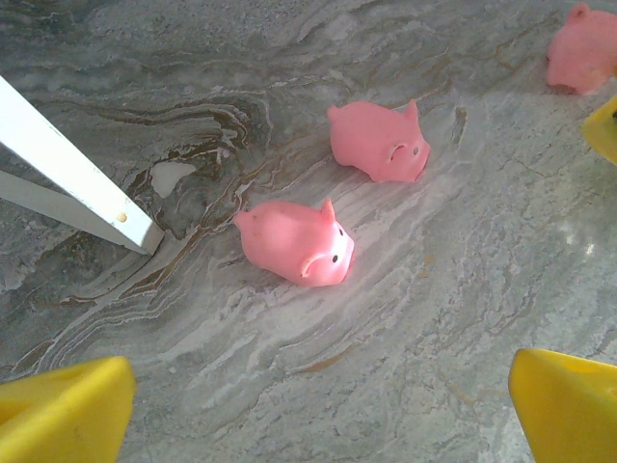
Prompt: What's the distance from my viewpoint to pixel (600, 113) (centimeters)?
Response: 16 cm

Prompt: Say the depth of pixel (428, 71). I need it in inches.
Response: 8 in

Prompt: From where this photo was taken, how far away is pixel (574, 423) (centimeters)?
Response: 7 cm

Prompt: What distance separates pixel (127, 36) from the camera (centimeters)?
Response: 22 cm

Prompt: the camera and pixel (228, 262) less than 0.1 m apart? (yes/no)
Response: no

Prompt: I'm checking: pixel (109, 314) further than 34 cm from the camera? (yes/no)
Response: no

